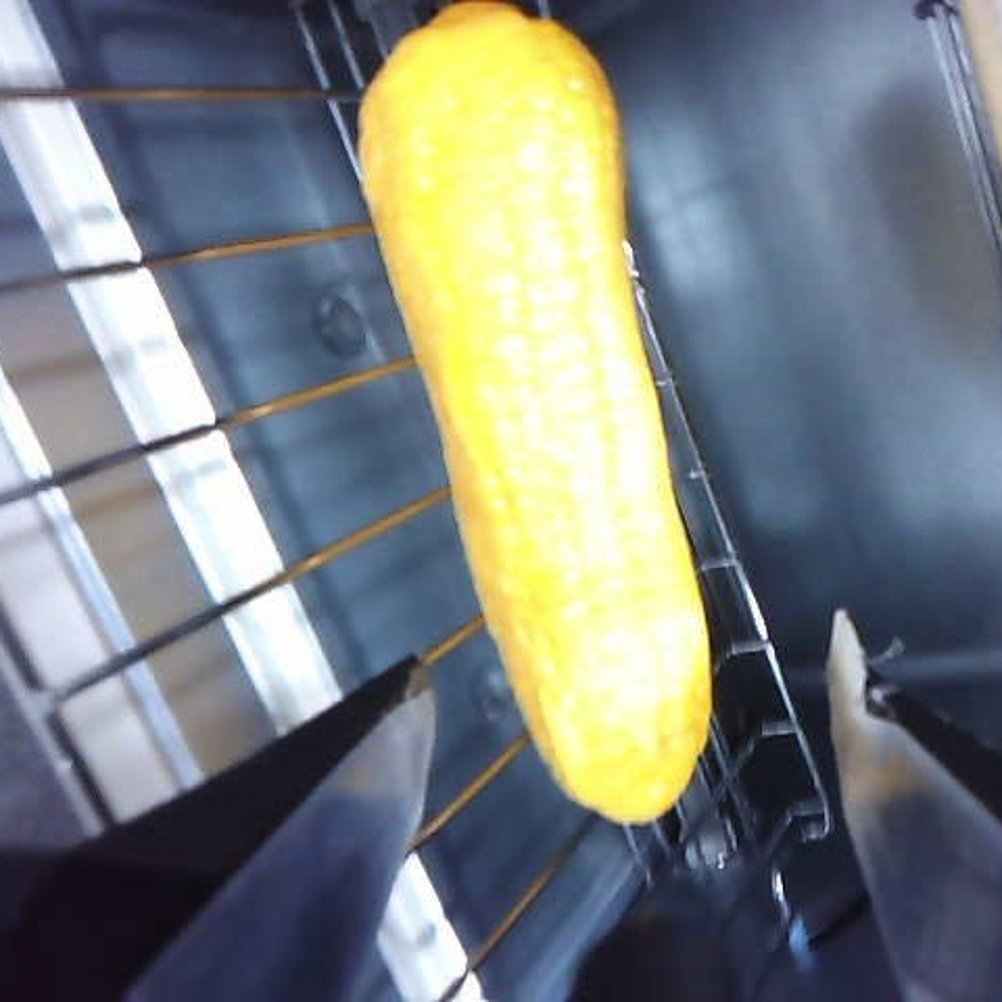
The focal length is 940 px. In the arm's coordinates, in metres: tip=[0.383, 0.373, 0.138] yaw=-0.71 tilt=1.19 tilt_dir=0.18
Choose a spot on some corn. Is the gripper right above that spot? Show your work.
Corn: pixel (489, 120)
Spot straight below the gripper: (638, 679)
Offset right in the picture ≈ -0.048 m
Offset up in the picture ≈ 0.062 m
Picture right, in the arm's axes = (cos(yaw), sin(yaw)) = (cos(-0.71), sin(-0.71)) = (0.758, -0.652)
Picture up, in the arm's axes = (-sin(yaw), cos(yaw)) = (0.652, 0.758)
Move = offset right * picture right + offset up * picture up = -0.048 * (0.758, -0.652) + 0.062 * (0.652, 0.758) = (0.004, 0.078) m
Goal = tip + move = (0.383, 0.373) + (0.004, 0.078) = (0.387, 0.451) m
Length of the move = sqrt(0.004^2 + 0.078^2) = 0.078 m
Lined up (within 0.02 m)? 0.078 >= 0.02, so no
